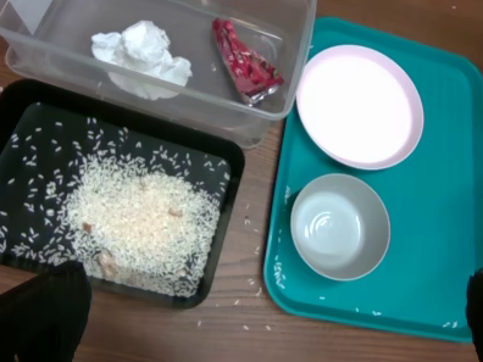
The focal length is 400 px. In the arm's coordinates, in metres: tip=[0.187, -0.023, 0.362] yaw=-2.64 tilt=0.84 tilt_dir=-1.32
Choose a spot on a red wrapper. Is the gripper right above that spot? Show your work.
Red wrapper: at (253, 73)
Going straight down, the gripper lands at: (187, 286)
Offset right in the picture ≈ 0.058 m
Offset up in the picture ≈ 0.255 m
Picture right, in the arm's axes = (cos(yaw), sin(yaw)) = (cos(-2.64), sin(-2.64)) = (-0.877, -0.481)
Picture up, in the arm's axes = (-sin(yaw), cos(yaw)) = (0.481, -0.877)
Move = offset right · picture right + offset up · picture up = 0.058 · (-0.877, -0.481) + 0.255 · (0.481, -0.877) = (0.072, -0.252) m
Target = tip + move = (0.187, -0.023) + (0.072, -0.252) = (0.259, -0.275) m
Length of the move = √(0.072² + (-0.252)²) = 0.262 m
Lined up (within 0.02 m)? 0.262 ≥ 0.02, so no
